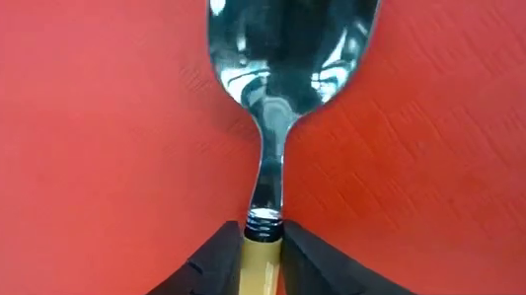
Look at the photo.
Measured sideways from the fingers, the position of the spoon at <277, 117> is 0.3 cm to the right.
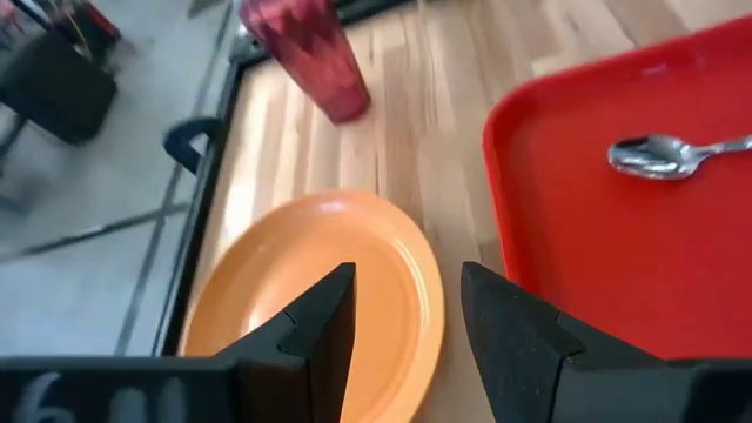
Measured sideways from the fingers, the position of the plate at <382, 282> is 0.8 cm to the left.
